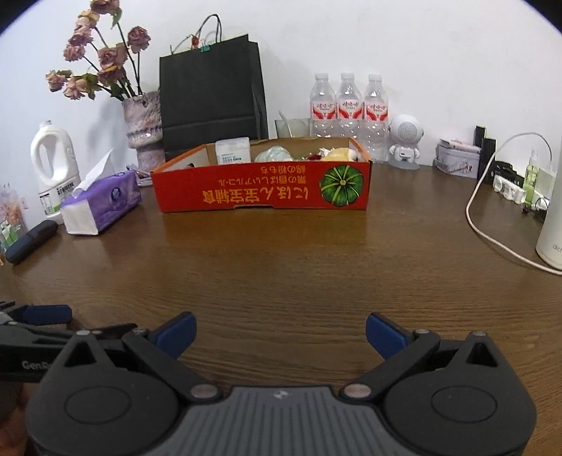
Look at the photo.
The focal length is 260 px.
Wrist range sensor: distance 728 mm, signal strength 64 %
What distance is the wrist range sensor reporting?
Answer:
The wrist range sensor is reporting a distance of 728 mm.
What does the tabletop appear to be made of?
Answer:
Dark brown wood
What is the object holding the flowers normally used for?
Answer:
It is a vase, normally used for holding and displaying flowers.
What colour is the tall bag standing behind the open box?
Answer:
The tall bag is black.
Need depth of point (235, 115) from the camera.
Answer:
Depth: 514 mm.
